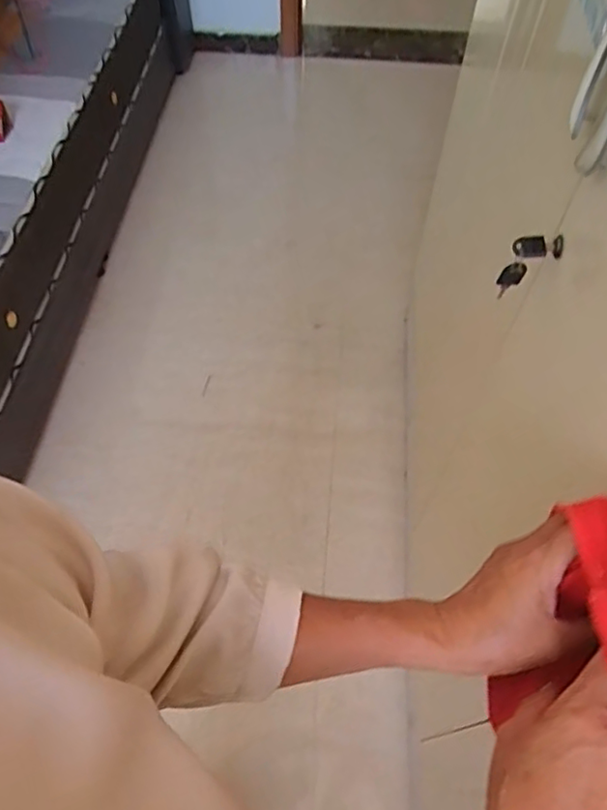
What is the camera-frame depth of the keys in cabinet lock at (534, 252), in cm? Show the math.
Edge pixels: (495, 283), (564, 238)
Physical span parallel to the image plane: about 8.1 cm
Span in the image = sqrt((564 - 495)^2 + (283 - 238)^2) = 82 px
Focal length: about 590 px
Depth = focal length * physical span / span in the image = 590 * 8.1 / 82 = 58.3 cm
